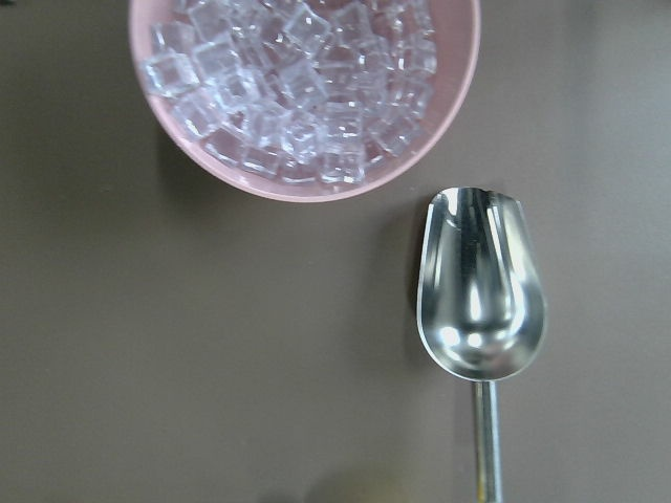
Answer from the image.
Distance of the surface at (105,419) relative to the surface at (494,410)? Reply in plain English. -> The direct distance between the surface at (494,410) and the surface at (105,419) works out to 30.7cm.
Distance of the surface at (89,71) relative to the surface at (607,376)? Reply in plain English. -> The direct distance between the surface at (607,376) and the surface at (89,71) works out to 48.7cm.
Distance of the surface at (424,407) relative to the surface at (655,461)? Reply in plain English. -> The direct distance between the surface at (655,461) and the surface at (424,407) works out to 21.9cm.
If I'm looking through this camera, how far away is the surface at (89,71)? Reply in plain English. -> Measured from the camera, the surface at (89,71) is 36.2cm away.
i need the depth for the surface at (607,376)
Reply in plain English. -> The camera sees the surface at (607,376) at a depth of 41.7cm.
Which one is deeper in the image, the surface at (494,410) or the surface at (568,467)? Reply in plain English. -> Looking at the surface at (568,467) and the surface at (494,410), the one further back is the surface at (568,467).
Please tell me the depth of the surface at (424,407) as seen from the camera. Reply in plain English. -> The scene depth at the surface at (424,407) is 40.9cm.
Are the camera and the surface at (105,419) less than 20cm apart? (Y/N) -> N
